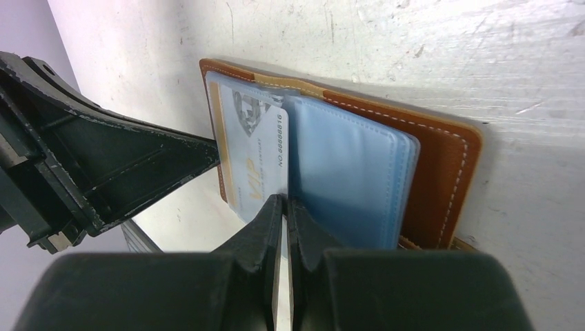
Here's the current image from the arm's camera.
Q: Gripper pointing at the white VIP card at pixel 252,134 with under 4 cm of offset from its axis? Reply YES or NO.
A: YES
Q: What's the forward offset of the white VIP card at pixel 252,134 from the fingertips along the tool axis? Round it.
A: 0.03 m
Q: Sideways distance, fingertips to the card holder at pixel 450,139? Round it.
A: 0.05 m right
